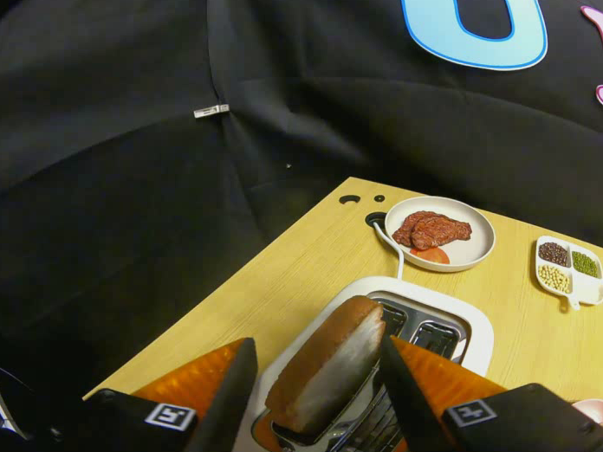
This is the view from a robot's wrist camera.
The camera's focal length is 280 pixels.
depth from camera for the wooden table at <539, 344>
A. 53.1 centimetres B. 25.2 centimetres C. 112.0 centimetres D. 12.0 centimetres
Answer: B
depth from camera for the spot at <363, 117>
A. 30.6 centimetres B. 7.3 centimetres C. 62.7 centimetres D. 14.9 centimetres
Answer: C
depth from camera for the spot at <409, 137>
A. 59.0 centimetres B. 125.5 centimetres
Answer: A
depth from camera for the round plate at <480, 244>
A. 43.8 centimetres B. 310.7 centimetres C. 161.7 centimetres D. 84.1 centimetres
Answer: A
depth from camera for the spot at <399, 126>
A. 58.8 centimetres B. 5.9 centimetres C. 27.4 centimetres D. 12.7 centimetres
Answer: A
